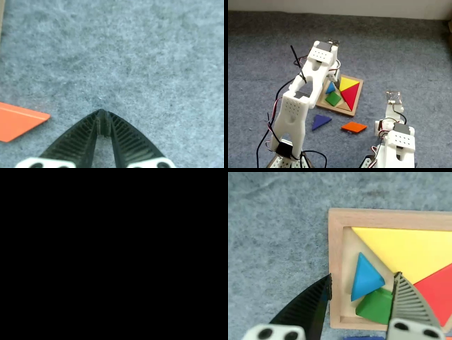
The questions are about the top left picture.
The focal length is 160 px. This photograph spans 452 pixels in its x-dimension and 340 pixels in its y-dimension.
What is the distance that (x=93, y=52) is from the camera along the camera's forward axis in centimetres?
10.8

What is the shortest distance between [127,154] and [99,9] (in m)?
0.089

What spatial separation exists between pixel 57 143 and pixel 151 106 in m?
0.067

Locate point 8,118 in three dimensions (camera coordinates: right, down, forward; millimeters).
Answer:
(-73, 23, 107)

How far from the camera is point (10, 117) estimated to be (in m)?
0.107

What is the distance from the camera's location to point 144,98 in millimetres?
115

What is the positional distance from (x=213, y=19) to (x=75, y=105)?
11.2 cm

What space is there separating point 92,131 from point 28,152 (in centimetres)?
6.4

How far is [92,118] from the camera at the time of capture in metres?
0.107

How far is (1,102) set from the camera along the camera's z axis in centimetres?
11.4

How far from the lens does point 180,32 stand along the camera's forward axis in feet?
0.348

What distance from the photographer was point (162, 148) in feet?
0.399

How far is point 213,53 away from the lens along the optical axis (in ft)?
0.354

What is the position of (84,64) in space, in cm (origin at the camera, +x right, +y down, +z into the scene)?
(-2.2, -1.4, 11.0)

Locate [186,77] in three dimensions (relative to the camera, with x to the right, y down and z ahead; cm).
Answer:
(5.0, -0.5, 11.1)

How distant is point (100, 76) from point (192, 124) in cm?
7.7

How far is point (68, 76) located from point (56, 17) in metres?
0.039

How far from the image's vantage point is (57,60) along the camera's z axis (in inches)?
4.31
